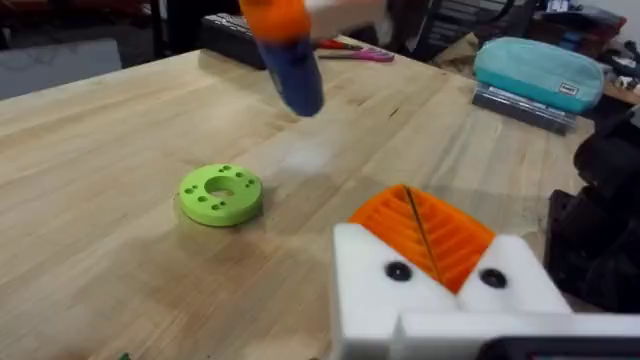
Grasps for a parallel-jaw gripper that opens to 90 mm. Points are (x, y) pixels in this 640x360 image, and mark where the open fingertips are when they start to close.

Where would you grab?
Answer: [[167, 198], [224, 197]]

